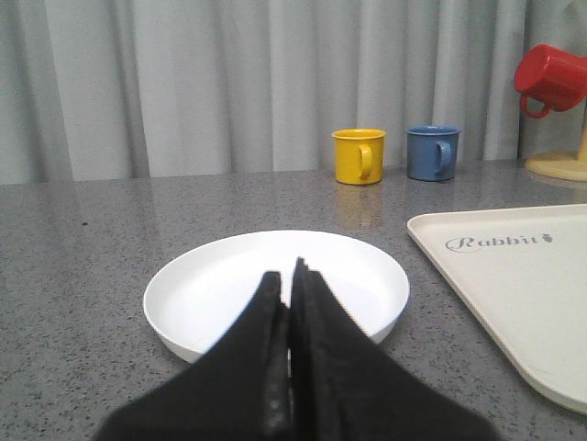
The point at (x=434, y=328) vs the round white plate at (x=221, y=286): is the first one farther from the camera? no
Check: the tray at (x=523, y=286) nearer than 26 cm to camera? no
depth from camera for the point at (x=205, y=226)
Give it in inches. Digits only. 19.7
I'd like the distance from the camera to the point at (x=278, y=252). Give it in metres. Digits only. 0.408
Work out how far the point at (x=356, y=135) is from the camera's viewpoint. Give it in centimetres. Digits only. 66.9
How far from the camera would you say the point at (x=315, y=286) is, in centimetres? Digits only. 10.9
